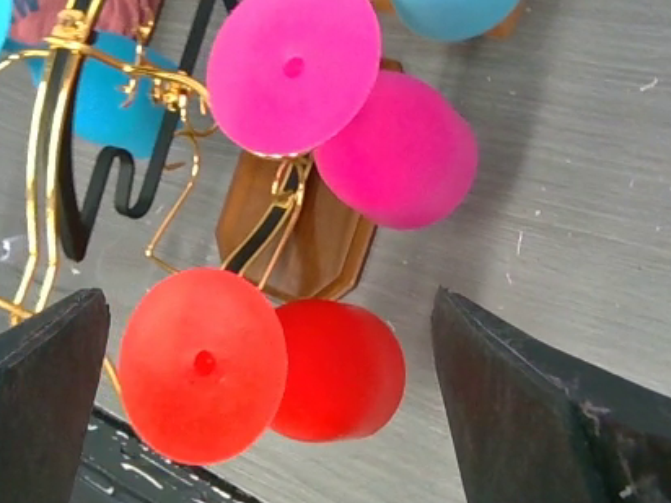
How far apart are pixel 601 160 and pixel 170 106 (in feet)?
0.977

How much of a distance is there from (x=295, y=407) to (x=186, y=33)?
418mm

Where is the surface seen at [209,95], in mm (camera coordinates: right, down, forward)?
(-52, -64, 257)

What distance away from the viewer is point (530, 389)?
95 mm

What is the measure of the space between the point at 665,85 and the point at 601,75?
40mm

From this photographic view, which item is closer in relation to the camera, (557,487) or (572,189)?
(557,487)

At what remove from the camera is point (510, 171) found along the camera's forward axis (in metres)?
0.480

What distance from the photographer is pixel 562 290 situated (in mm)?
462

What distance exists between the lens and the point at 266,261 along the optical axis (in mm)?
529

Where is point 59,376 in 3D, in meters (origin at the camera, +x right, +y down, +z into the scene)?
(-0.051, 0.023, 0.114)

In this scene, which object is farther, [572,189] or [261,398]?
[572,189]

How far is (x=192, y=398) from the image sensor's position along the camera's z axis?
9.53 inches

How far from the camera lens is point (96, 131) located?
1.352ft

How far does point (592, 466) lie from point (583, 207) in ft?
1.348

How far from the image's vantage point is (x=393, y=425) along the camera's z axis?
0.499 m

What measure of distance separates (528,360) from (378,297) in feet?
1.340

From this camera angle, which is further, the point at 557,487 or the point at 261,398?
the point at 261,398

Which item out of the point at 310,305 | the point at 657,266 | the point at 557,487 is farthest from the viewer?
the point at 657,266

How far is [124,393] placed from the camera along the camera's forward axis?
254mm

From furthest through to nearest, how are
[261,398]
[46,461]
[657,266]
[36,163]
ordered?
[657,266]
[36,163]
[261,398]
[46,461]

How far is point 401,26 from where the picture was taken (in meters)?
0.519

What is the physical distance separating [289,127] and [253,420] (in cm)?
11.1

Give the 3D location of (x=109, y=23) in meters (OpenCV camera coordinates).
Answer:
(-0.214, -0.217, 0.581)
